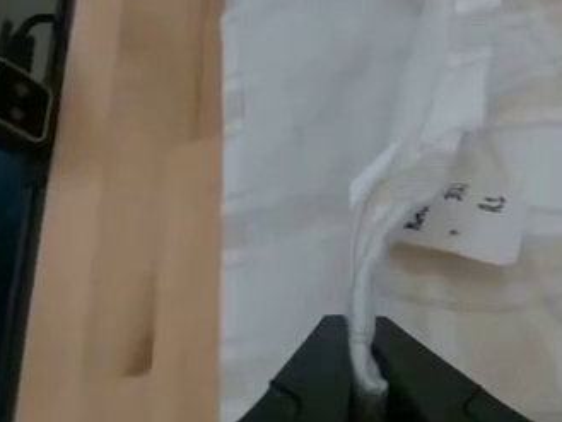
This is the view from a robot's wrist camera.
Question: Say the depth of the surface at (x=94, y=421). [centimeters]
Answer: About 28.7 cm.

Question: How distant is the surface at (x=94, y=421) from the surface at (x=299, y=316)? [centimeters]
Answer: About 12.4 cm.

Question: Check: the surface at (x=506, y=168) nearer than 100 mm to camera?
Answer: No.

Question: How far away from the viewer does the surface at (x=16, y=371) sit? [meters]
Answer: About 0.322 m.

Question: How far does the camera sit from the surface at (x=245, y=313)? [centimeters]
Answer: About 27.2 cm.

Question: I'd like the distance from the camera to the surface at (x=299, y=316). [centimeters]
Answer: About 25.8 cm.

